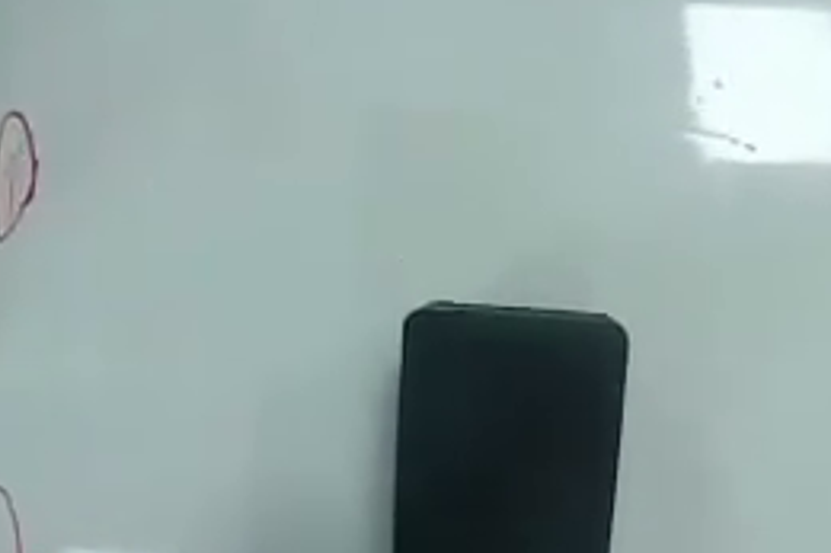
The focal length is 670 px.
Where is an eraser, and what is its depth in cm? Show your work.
Location: (512, 529)
Endpoints: (395, 530), (609, 548)
Size in pixels = sqrt((609 - 395)^2 + (548 - 530)^2) = 215 px
Actual size ≈ 4.5 cm
Depth = focal length * actual size / size in pixels = 670 * 4.5 / 215 = 14.0 cm
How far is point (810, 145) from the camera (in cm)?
16.7
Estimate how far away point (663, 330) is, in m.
0.17
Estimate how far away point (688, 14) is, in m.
0.17
